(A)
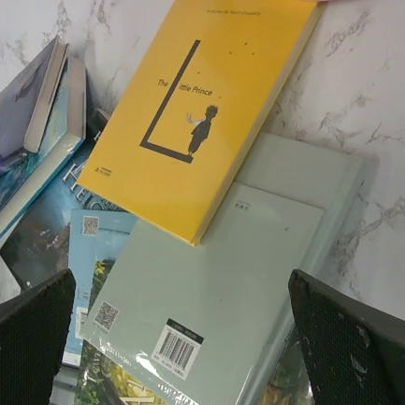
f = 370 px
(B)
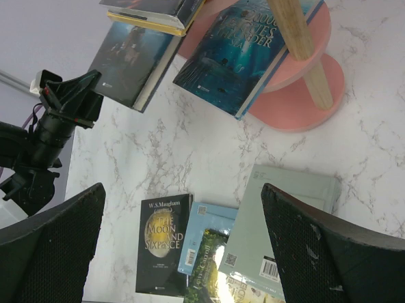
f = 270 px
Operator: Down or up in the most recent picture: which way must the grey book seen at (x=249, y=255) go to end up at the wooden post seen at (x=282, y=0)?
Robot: up
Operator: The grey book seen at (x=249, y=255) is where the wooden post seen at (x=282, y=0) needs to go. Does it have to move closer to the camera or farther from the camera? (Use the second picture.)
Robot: farther
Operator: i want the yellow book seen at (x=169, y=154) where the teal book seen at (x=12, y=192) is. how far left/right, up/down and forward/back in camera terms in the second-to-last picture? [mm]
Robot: left by 180 millimeters, down by 22 millimeters, forward by 103 millimeters
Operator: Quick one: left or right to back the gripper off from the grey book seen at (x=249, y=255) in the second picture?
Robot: left
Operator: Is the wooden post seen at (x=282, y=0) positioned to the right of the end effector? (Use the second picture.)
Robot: yes
